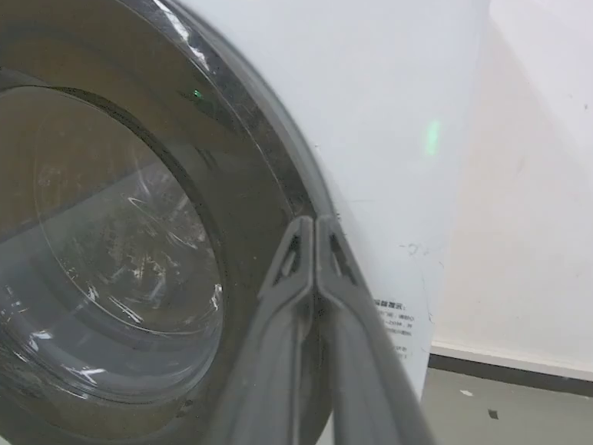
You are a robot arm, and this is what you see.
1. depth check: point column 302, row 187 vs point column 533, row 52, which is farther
point column 533, row 52
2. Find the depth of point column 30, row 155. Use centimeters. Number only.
34.2
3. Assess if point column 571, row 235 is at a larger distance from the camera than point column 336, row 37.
yes
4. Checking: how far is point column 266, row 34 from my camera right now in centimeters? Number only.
22.3
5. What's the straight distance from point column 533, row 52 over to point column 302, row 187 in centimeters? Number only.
62.8
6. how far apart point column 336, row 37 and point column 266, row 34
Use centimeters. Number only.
4.3
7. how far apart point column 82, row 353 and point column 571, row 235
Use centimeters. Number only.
81.3
